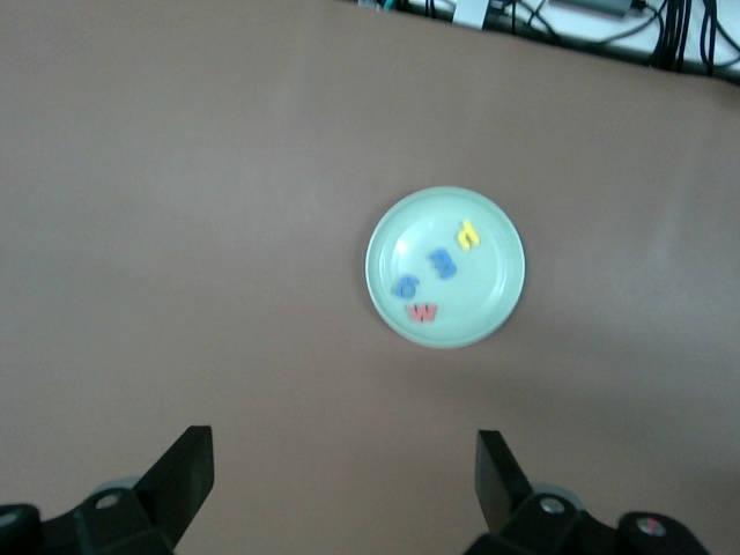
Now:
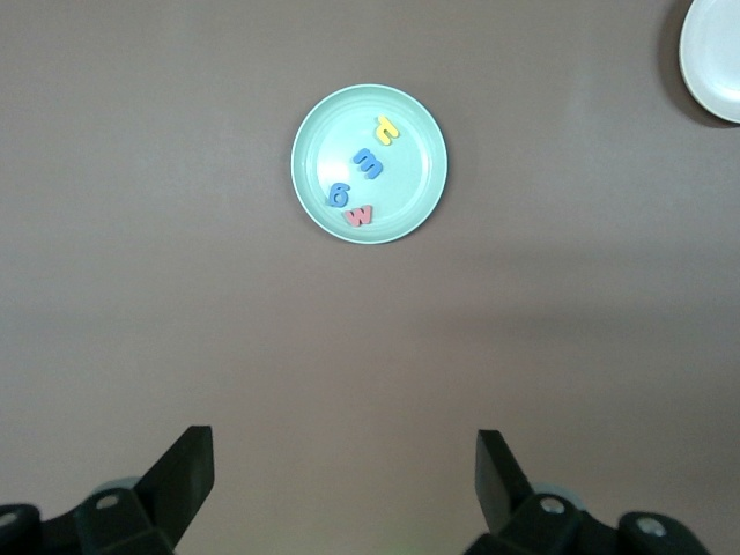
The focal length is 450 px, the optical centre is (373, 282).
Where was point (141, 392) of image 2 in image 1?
[155, 437]
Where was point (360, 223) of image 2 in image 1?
[421, 320]
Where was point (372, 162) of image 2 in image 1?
[447, 263]
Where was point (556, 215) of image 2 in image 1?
[620, 356]
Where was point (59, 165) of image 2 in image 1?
[139, 196]
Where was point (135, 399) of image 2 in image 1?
[147, 442]
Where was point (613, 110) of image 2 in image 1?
[697, 266]
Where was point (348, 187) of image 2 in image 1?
[417, 282]
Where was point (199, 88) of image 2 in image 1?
[295, 154]
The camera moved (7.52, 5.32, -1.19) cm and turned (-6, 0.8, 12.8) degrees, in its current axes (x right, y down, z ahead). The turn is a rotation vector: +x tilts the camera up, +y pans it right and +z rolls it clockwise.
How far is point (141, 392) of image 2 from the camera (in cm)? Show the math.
Same point in image 1: (155, 437)
Lens distortion: small
Without the rotation = (155, 437) rotated by (6, -0.8, -12.8) degrees = (189, 430)
Shift in x = 189 - 141 = 48 px
Pixels from centre = 189 - 373 = -184 px
Depth = (focal length × move right - pixels from centre × move ahead) / shift = (450 × 7.52 - (-184) × (-1.19)) / 48 = (3384 - 218.96) / 48 = 3165.04 / 48 = 65.9 cm
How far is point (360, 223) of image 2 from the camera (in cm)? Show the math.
Same point in image 1: (421, 320)
Lens distortion: small
Without the rotation = (421, 320) rotated by (6, -0.8, -12.8) degrees = (417, 262)
Shift in x = 417 - 360 = 57 px
Pixels from centre = 417 - 373 = 44 px
Depth = (focal length × move right - pixels from centre × move ahead) / shift = (450 × 7.52 - 44 × (-1.19)) / 57 = (3384 - (-52.36)) / 57 = 3436.36 / 57 = 60.3 cm
